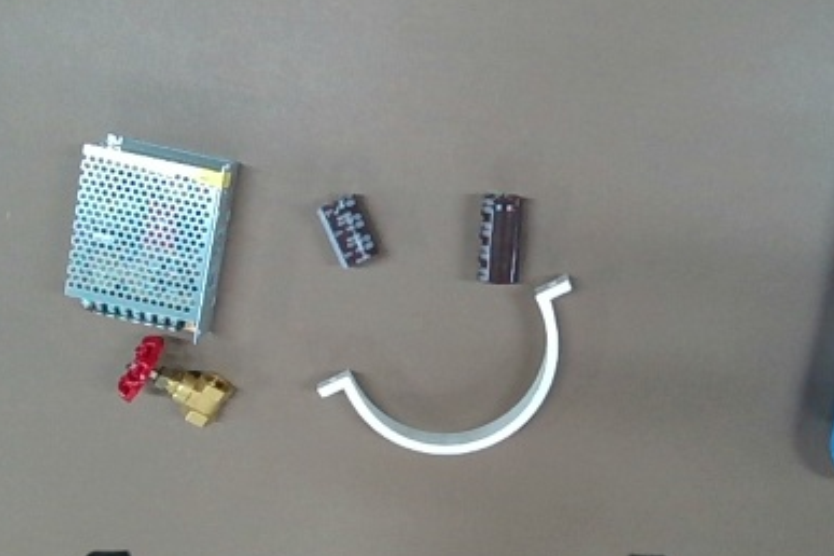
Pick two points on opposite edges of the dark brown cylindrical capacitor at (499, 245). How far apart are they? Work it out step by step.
True size: about 6.2 cm
Edges: (498, 283), (502, 195)
Size in the image = sqrt((502 - 498)^2 + (283 - 195)^2) = 88 px
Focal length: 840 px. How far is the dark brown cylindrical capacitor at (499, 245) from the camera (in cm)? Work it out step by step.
Distance from the camera = focal length * true size / size in the image = 840 * 6.2 / 88 = 59.2 cm
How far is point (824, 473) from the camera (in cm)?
63.3
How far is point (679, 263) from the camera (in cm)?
60.8
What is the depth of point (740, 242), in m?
0.603
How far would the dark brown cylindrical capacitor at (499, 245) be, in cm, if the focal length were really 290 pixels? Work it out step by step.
Distance from the camera = focal length * true size / size in the image = 290 * 6.2 / 88 = 20.4 cm
